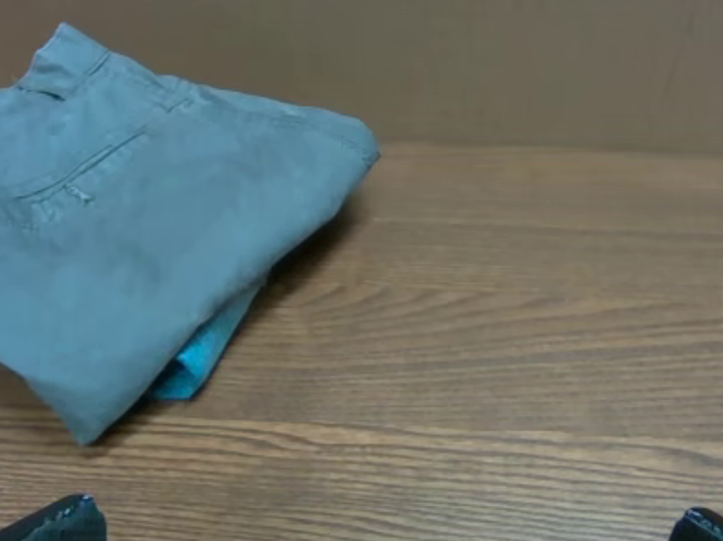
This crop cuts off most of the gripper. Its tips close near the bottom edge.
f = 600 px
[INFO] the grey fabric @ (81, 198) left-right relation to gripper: Left
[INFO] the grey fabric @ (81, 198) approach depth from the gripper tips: 26 cm
